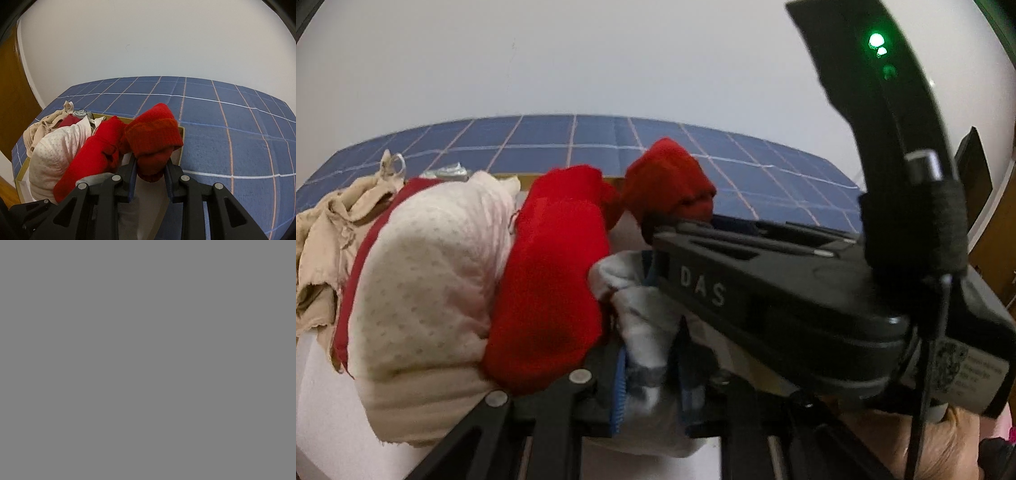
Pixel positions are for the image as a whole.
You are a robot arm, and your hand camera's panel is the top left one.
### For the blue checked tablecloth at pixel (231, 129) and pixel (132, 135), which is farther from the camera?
The blue checked tablecloth at pixel (231, 129) lies farther out.

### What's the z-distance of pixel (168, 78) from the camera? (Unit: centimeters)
Its depth is about 31.4 centimeters.

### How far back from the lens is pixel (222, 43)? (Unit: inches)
Estimated at 8.3 inches.

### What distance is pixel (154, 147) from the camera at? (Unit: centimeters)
Depth: 8.9 centimeters.

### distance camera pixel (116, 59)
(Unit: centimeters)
Roughly 37.2 centimeters from the viewpoint.

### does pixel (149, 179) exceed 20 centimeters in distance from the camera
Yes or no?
no

